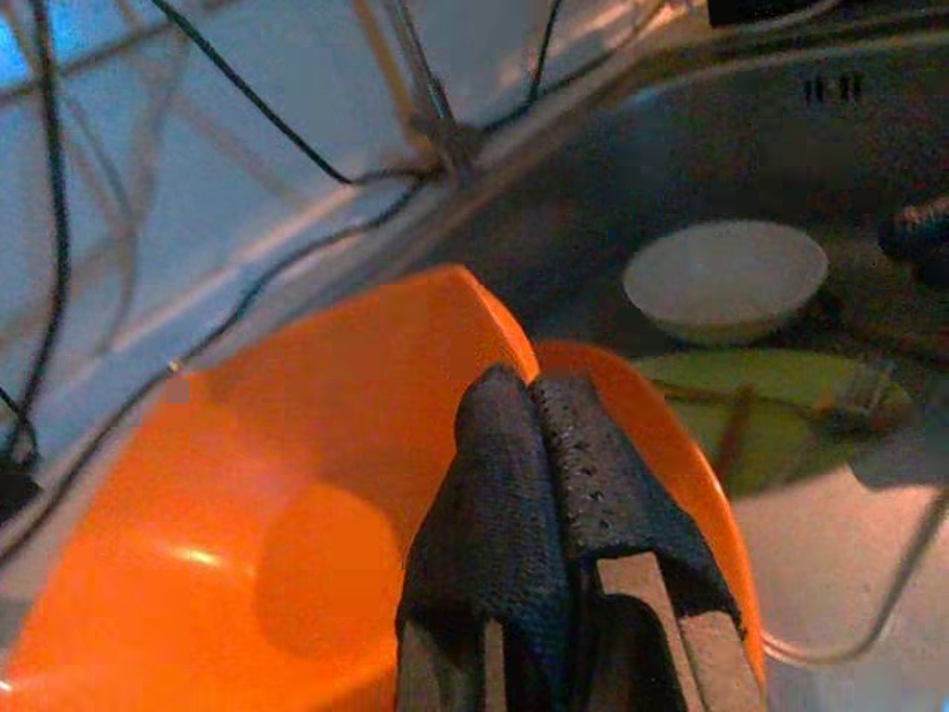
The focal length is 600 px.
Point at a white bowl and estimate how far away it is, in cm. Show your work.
Position in the image: (727, 284)
Endpoints: (622, 286), (826, 278)
Size in the image = sqrt((826 - 622)**2 + (286 - 278)**2) = 204 px
Physical size ~ 16.1 cm
Distance = focal length * physical size / size in the image = 600 * 16.1 / 204 = 47.4 cm
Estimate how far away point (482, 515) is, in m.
0.064
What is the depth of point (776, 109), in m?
0.517
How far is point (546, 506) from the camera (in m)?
0.065
